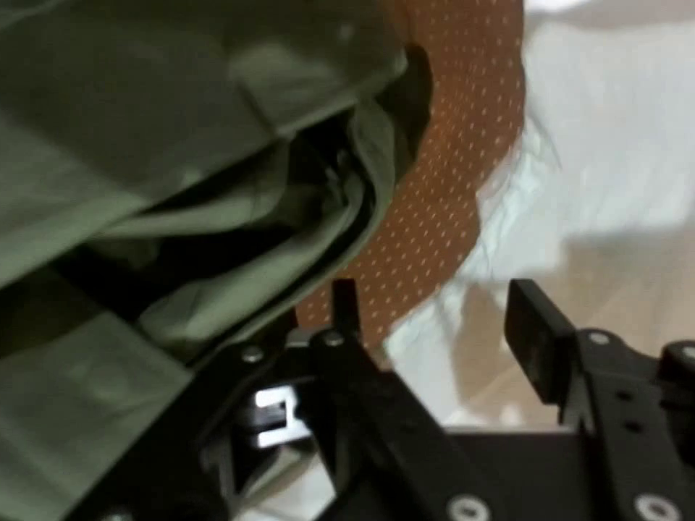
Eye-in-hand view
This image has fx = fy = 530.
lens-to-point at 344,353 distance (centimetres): 11.9
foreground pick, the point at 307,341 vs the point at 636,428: point at 636,428
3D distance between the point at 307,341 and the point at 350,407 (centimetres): 3.4
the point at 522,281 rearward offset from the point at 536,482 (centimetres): 7.9
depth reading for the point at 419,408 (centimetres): 9.4
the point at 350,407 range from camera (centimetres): 9.6
